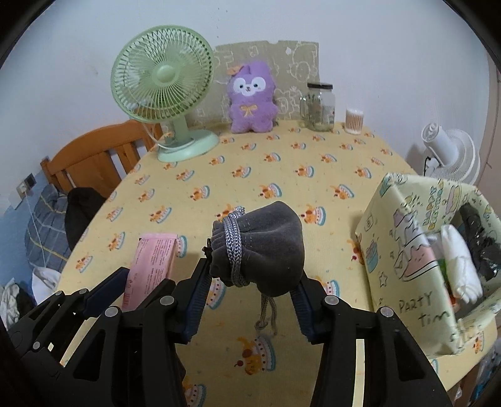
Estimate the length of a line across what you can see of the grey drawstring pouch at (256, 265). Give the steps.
Real span ≈ 4.7 cm
Opposite edges: (211, 264), (303, 267)
Apparent span = √((303 - 211)² + (267 - 264)²) = 92 px
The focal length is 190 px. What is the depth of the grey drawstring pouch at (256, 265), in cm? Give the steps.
Distance from the camera = focal length × real span / apparent span = 190 × 4.7 / 92 = 9.7 cm
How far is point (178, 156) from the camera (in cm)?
43.0
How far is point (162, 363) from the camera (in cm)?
4.3
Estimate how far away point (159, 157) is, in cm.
45.6
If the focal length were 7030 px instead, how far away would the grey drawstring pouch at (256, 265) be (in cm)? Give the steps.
Distance from the camera = focal length × real span / apparent span = 7030 × 4.7 / 92 = 359.1 cm
